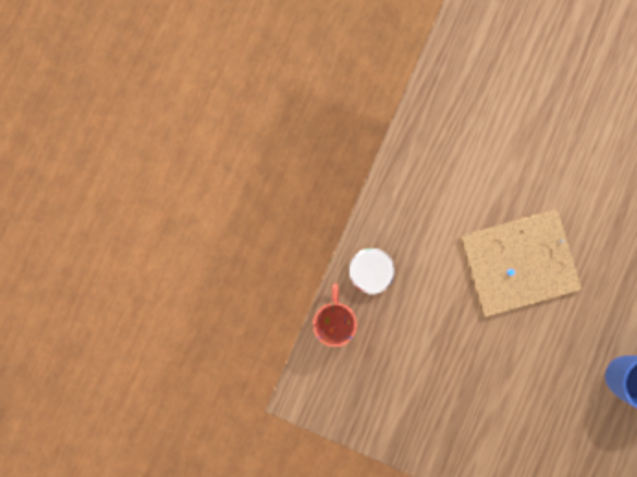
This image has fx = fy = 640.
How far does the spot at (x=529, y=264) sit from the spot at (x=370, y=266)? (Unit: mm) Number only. 301
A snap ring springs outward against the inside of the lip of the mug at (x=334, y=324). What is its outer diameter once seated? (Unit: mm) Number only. 71
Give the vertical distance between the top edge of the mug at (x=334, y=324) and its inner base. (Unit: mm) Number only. 74
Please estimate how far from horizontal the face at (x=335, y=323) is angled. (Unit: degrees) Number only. 0
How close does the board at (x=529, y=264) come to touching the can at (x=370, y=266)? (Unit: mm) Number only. 139
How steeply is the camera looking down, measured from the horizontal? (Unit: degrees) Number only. 85
